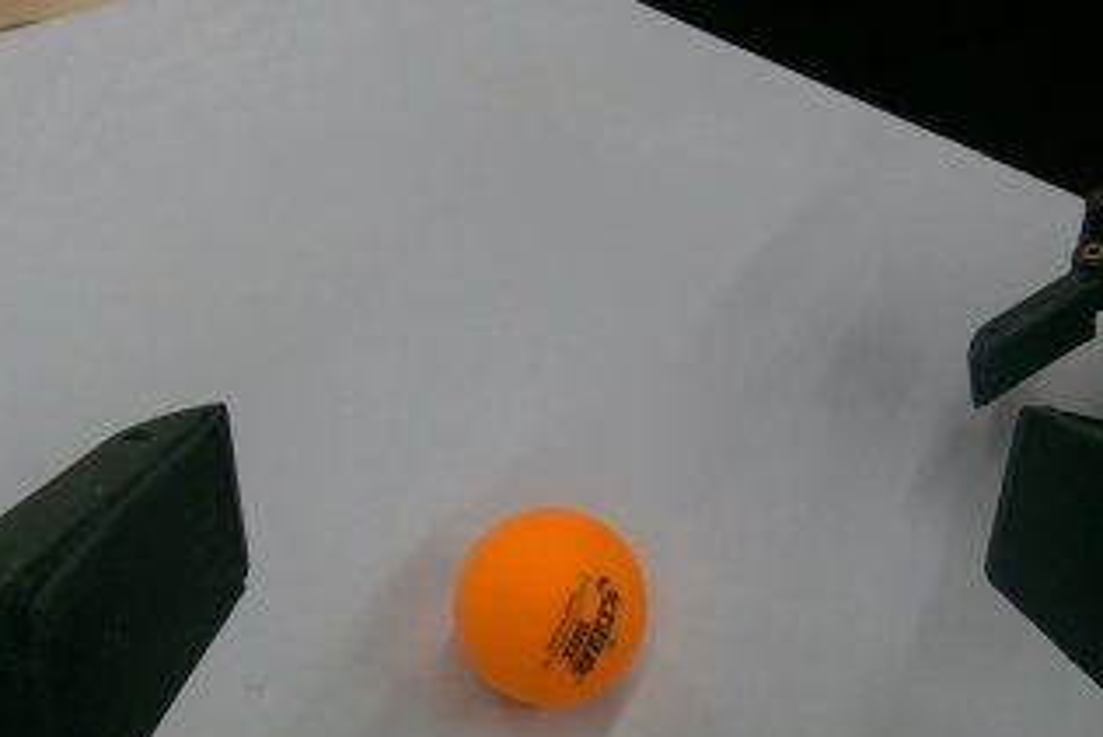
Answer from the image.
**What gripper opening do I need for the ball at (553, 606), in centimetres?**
3.8 cm

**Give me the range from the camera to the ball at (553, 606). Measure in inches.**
5.6 in

